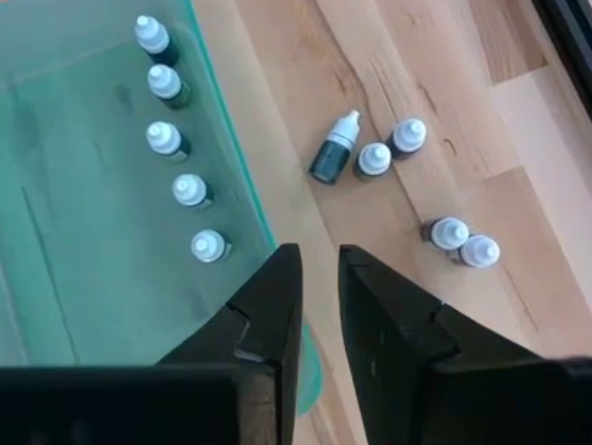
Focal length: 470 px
Operator: Suppose a sheet of paper hides the photo's right half. Would most of the cap seen at (152, 35) be hidden?
Robot: no
Operator: Were the photo printed and hung upside down on a wall, which of the small white-capped bottle seen at (168, 142) or the cap seen at (152, 35) would be seen nearer the ceiling?
Robot: the small white-capped bottle
